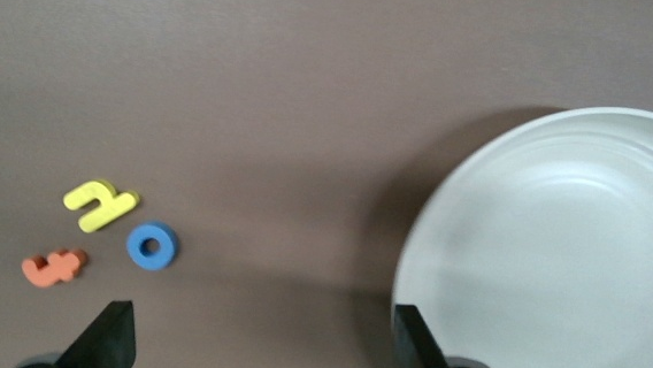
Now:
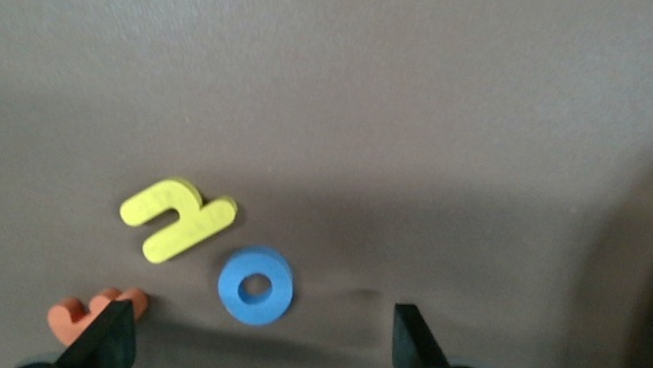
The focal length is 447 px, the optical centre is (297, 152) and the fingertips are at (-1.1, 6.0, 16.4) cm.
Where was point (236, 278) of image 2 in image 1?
[137, 241]
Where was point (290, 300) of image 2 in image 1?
[173, 254]
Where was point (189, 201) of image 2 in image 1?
[106, 194]
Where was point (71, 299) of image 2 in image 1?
[36, 255]
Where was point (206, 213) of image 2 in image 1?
[117, 201]
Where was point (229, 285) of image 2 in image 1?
[133, 245]
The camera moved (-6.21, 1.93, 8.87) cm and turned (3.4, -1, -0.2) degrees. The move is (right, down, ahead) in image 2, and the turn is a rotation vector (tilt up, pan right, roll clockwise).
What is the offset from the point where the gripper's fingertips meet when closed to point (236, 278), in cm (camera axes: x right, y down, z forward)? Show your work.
Match in image 1: (137, 241)
Lens distortion: small
Without the rotation = (137, 241) rotated by (-3.4, 1, 0.2) degrees = (143, 268)
Parallax in x = 143 − 236 = -93 px
Pixels from centre = 143 − 297 = -154 px
Depth = (focal length × move right − pixels from centre × move ahead) ÷ parallax = (447 × (-6.21) − (-154) × 8.87) ÷ (-93) = (-2775.87 − (-1365.98)) ÷ (-93) = -1409.89 ÷ (-93) = 15.2 cm
Right of the camera = (x − centre x) × depth ÷ focal length = (236 − 297) × 15.2 ÷ 447 = -2.1 cm
Down from the camera = (y − centre y) × depth ÷ focal length = (278 − 152) × 15.2 ÷ 447 = 4.3 cm
Offset = (right, down, depth) − fingertips = (-2.1, 4.3, 15.2) − (-1.1, 6.0, 16.4) = (-1.0, -1.7, -1.2) cm
Between the fingers? maybe
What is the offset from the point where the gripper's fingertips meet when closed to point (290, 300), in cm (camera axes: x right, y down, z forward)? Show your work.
Match in image 1: (173, 254)
Lens distortion: small
Without the rotation = (173, 254) rotated by (-3.4, 1, 0.2) degrees = (179, 281)
Parallax in x = 179 − 290 = -111 px
Pixels from centre = 179 − 297 = -118 px
Depth = (focal length × move right − pixels from centre × move ahead) ÷ parallax = (447 × (-6.21) − (-118) × 8.87) ÷ (-111) = (-2775.87 − (-1046.66)) ÷ (-111) = -1729.21 ÷ (-111) = 15.6 cm
Right of the camera = (x − centre x) × depth ÷ focal length = (290 − 297) × 15.6 ÷ 447 = -0.2 cm
Down from the camera = (y − centre y) × depth ÷ focal length = (300 − 152) × 15.6 ÷ 447 = 5.2 cm
Offset = (right, down, depth) − fingertips = (-0.2, 5.2, 15.6) − (-1.1, 6.0, 16.4) = (0.9, -0.8, -0.8) cm
Between the fingers? yes
